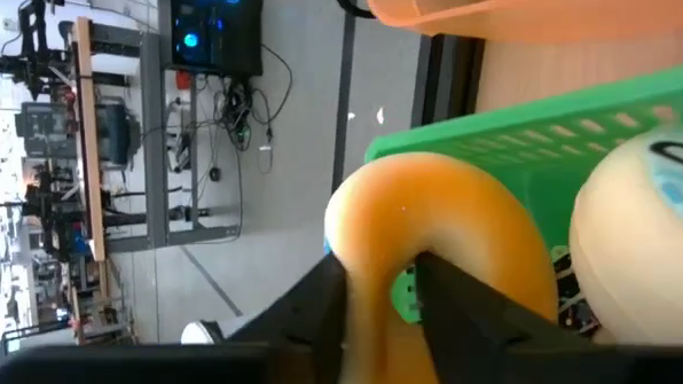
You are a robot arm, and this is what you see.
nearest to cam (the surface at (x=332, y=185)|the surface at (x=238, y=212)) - the surface at (x=332, y=185)
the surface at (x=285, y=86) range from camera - 6.2 feet
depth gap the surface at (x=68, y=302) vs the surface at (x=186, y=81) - 8.0 feet
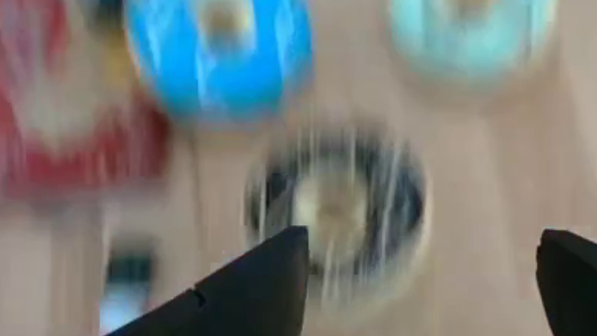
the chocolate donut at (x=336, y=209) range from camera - 0.7 feet
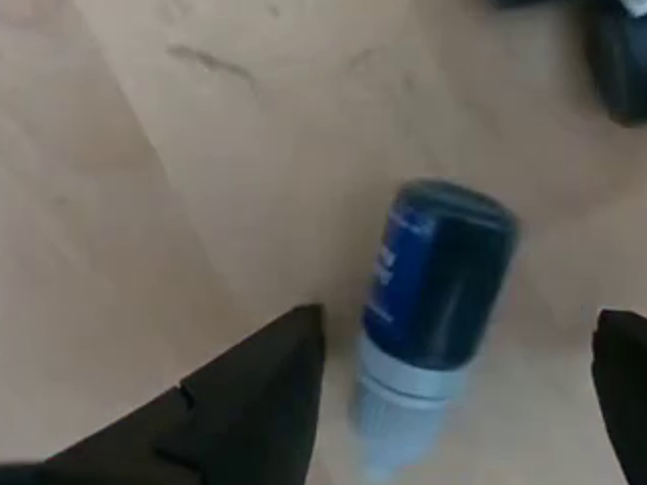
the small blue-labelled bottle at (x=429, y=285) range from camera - 0.3 feet
